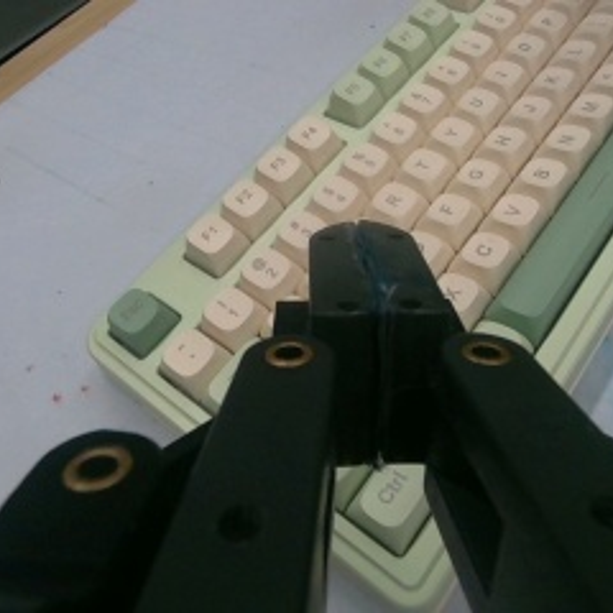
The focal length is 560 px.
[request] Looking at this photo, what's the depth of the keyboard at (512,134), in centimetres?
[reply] 20.0 centimetres or so.
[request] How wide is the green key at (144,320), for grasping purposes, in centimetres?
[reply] Somewhere near 2.0 centimetres.
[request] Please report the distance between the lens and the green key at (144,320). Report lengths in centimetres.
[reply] Looks like 18.2 centimetres.
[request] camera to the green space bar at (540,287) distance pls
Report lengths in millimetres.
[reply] Close to 166 millimetres.
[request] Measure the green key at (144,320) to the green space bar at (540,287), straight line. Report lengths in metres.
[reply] Somewhere around 0.125 metres.
